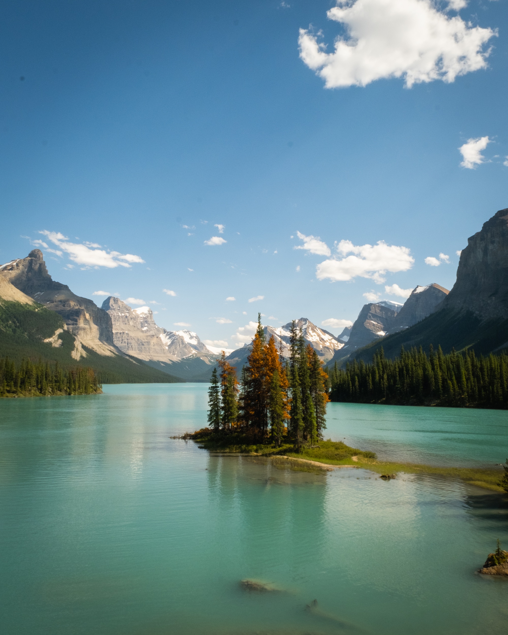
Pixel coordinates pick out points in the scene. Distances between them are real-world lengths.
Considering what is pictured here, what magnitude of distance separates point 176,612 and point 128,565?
17.2ft

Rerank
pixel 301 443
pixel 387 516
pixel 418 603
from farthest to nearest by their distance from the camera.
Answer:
1. pixel 301 443
2. pixel 387 516
3. pixel 418 603

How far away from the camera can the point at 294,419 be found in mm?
50812

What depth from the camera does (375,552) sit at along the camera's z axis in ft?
71.6

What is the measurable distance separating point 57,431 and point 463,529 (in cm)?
6730

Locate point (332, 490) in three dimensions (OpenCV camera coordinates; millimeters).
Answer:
(6790, 14955, 34312)

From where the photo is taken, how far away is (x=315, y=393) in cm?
6197

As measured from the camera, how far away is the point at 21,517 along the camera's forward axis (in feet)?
89.0

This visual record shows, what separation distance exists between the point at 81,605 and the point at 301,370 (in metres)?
39.9

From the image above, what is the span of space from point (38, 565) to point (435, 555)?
20729mm

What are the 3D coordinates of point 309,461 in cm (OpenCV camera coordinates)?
(648, 1689, 4647)

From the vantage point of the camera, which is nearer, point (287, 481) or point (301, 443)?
point (287, 481)

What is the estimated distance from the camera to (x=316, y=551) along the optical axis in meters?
22.2

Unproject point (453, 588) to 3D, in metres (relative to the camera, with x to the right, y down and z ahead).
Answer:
(8.93, 12.12, 17.70)

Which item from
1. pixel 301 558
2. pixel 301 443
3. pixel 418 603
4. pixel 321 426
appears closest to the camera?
pixel 418 603

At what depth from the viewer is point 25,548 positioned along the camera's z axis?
72.6 ft

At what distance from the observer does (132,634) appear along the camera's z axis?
1460 cm

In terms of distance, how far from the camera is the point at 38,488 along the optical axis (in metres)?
34.7

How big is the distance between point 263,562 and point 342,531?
260 inches

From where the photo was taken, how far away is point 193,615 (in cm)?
1594

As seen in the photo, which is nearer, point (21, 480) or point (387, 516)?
point (387, 516)

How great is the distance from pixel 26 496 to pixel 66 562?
48.0ft

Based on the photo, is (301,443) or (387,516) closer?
(387,516)
